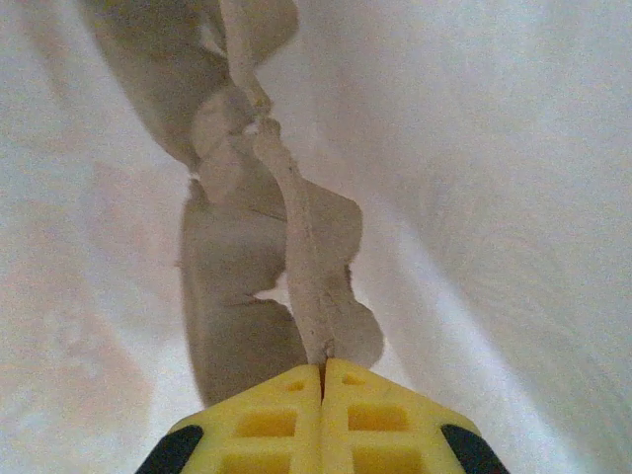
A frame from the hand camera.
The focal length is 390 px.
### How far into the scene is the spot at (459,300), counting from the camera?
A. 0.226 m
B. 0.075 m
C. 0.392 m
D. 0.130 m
A. 0.226 m

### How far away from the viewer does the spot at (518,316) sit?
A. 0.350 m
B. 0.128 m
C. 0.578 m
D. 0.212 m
D. 0.212 m

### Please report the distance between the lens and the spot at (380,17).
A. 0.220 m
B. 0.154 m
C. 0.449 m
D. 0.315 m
A. 0.220 m

